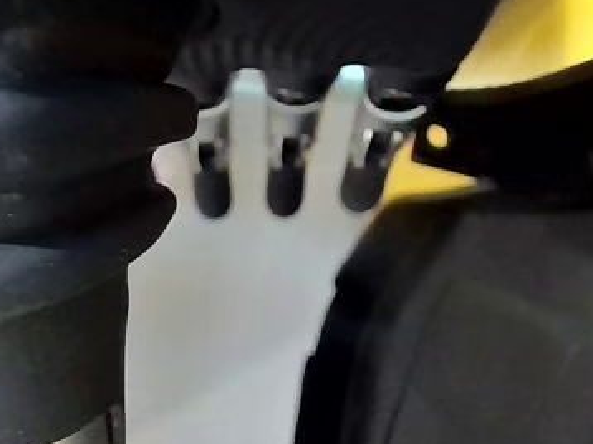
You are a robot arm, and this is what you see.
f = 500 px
Depth to point (355, 58), please.
That's 0.084 meters.
Tell me if point (57, 259) is farther away than point (555, 193). (Y/N)
N
Of point (453, 28) and point (559, 237), which has the smaller depth?
Point (453, 28) is in front.
Depth reading at point (572, 342)?
It's roughly 0.124 meters from the lens.
Say how far point (572, 342) is from point (453, 28).
Around 0.084 meters.
How much is the distance from point (355, 58) to point (559, 237)?
I get 0.085 meters.
What's the depth to point (229, 10)?
It's about 0.066 meters away.
